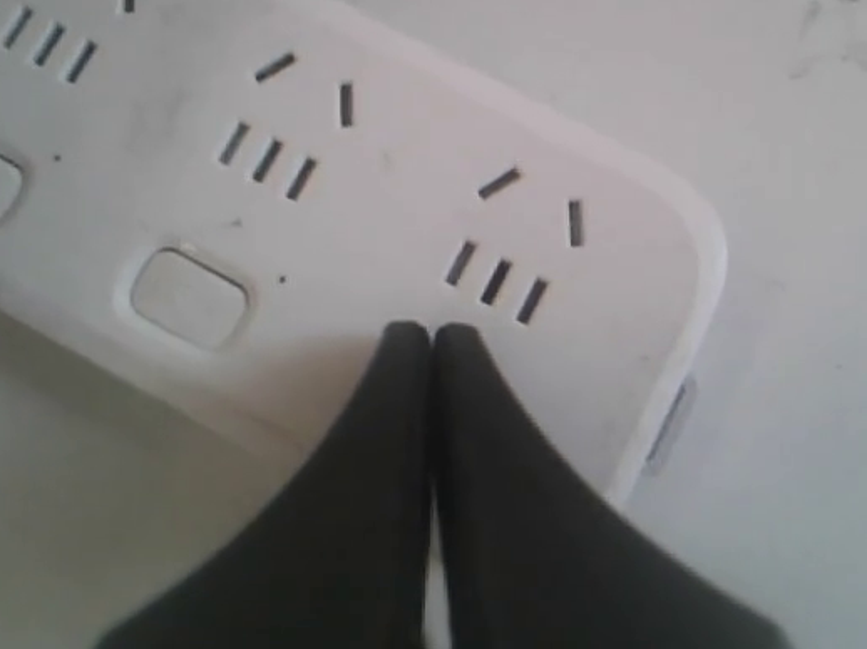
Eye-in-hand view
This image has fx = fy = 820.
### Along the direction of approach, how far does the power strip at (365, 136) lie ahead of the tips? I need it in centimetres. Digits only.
2.4

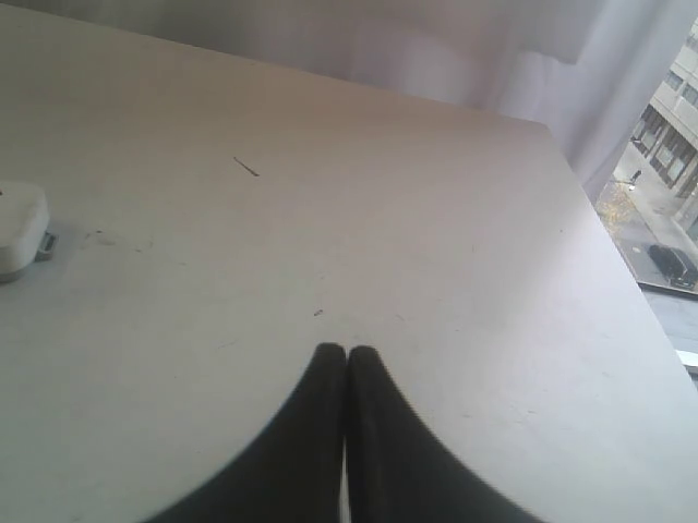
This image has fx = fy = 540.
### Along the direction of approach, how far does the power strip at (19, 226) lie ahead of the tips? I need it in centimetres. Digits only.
19.6

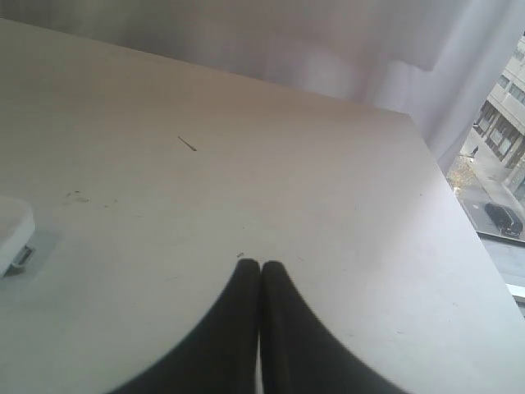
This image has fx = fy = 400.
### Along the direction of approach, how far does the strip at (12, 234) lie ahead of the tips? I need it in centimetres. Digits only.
15.2

